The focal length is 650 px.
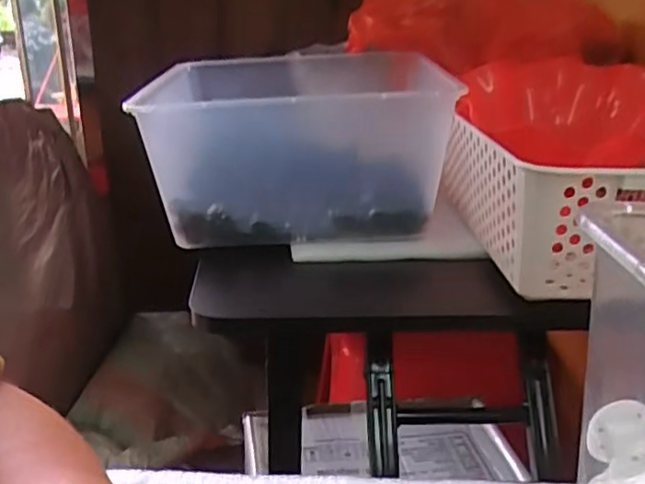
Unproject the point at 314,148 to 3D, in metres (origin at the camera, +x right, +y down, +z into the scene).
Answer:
(-0.008, -0.086, 0.602)

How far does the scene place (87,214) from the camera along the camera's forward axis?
3.300 feet

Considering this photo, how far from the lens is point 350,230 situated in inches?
24.07

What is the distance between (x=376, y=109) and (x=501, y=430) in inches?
13.24

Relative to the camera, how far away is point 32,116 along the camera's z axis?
3.248 ft

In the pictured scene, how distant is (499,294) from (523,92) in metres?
0.297

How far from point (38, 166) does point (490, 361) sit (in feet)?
2.430

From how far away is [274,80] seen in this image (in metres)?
0.813

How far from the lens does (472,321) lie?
52.1 cm

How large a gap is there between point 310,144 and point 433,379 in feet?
1.351

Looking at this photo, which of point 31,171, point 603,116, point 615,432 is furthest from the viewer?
point 31,171

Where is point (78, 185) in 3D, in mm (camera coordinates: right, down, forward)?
(-370, -86, 976)

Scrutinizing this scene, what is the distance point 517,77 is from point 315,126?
28.2 centimetres

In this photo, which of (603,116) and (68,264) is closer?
(603,116)

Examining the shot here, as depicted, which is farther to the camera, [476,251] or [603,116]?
[603,116]

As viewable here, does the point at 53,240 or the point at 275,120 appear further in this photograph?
the point at 53,240

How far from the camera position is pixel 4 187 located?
1.081 metres

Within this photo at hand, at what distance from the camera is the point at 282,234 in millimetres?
614

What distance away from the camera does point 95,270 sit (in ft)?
3.414

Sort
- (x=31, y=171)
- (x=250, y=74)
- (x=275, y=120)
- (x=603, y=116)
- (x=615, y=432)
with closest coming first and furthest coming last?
(x=615, y=432), (x=275, y=120), (x=603, y=116), (x=250, y=74), (x=31, y=171)

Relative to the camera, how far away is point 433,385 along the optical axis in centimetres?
87.2

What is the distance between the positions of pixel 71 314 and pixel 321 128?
0.678m

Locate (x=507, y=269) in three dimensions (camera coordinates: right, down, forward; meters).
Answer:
(0.153, 0.022, 0.547)
